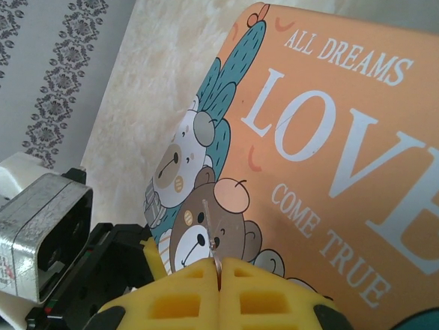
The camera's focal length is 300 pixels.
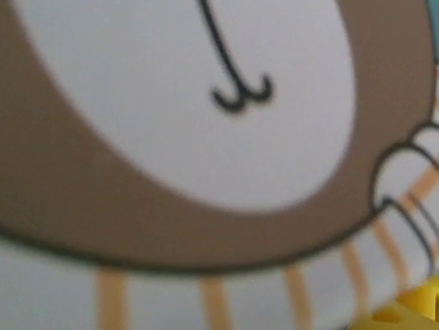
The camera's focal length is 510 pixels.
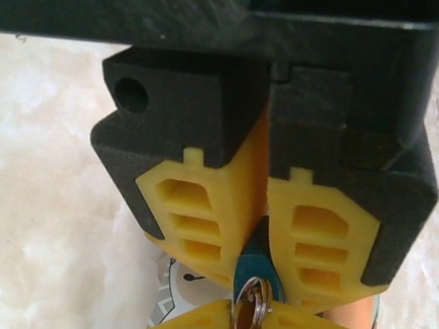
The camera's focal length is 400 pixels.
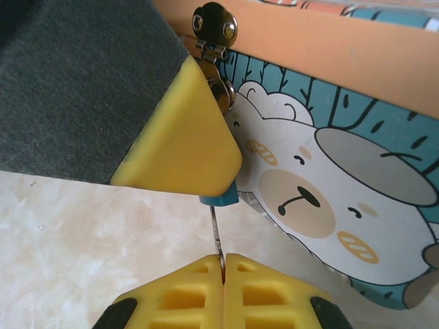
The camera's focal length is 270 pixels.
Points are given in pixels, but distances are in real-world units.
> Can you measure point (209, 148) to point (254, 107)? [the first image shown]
3.0 centimeters
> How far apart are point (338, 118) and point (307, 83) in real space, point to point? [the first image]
1.9 centimeters
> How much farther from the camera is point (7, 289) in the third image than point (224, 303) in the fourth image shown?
11.7 centimeters
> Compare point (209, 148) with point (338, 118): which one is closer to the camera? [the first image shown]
point (338, 118)
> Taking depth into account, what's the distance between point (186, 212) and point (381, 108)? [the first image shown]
9.2 centimeters
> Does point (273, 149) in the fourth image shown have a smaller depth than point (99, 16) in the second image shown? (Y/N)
N
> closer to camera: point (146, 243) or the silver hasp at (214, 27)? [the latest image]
the silver hasp at (214, 27)
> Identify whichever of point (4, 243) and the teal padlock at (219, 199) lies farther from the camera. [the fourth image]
point (4, 243)
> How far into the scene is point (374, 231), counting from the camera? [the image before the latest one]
6.6 centimeters
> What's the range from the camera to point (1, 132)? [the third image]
19.3 centimeters
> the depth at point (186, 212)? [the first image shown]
13.9 centimeters
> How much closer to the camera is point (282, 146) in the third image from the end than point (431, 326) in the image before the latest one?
29.7 centimeters
